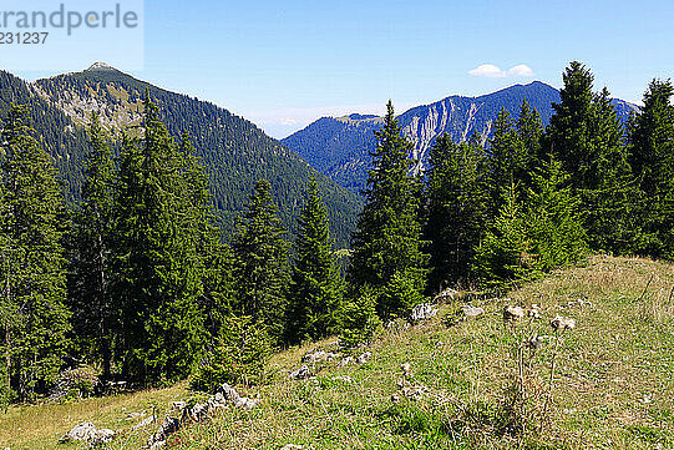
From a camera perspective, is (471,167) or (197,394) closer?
(197,394)

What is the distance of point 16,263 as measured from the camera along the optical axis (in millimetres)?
19767

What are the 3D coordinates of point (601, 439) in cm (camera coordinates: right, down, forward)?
(381, 310, 567)

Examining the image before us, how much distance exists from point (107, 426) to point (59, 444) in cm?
197

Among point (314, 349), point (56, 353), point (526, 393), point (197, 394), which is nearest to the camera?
point (526, 393)

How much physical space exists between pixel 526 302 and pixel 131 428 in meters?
13.7

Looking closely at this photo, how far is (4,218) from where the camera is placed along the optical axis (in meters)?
19.9

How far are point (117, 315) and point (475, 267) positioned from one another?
21.1m

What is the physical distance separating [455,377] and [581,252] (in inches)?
591

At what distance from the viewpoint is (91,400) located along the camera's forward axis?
66.1ft

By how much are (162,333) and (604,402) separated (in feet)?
69.1

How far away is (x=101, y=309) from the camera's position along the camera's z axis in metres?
26.2

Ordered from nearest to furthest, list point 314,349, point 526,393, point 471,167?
point 526,393 → point 314,349 → point 471,167

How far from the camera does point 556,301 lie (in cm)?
1329

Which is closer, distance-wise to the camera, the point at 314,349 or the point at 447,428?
the point at 447,428

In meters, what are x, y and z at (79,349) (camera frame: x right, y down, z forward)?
(-16.68, 8.06, 24.79)

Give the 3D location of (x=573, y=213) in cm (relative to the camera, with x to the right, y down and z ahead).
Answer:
(1403, -66, 2334)

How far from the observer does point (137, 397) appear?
746 inches

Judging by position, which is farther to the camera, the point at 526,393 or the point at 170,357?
the point at 170,357

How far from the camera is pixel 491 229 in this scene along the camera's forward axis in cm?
2845

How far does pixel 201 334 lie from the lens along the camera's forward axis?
23.8 meters

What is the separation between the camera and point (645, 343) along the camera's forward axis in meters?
9.30

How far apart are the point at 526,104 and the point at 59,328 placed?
123 feet
